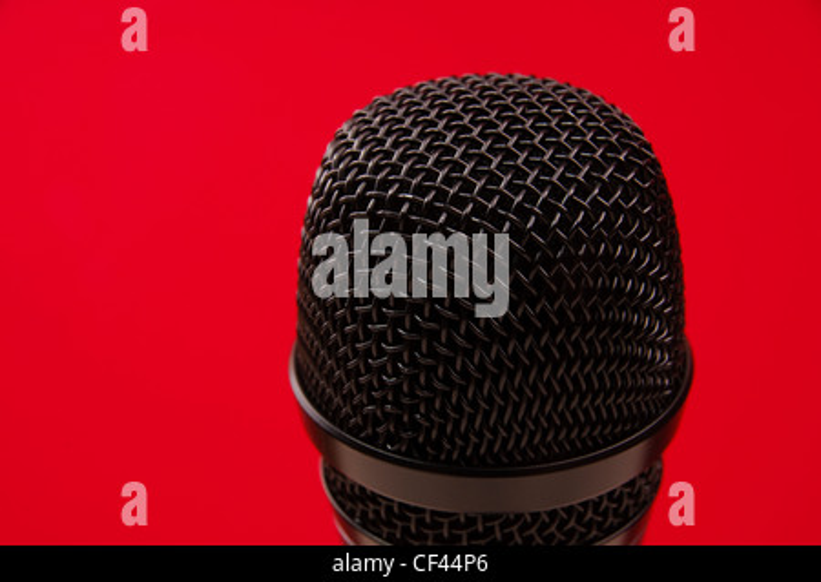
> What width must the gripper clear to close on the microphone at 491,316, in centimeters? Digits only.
4.8
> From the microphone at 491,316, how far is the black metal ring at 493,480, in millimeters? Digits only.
22
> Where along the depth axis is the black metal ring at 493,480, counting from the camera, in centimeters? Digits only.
14.0
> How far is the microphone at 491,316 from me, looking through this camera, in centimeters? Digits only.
13.3
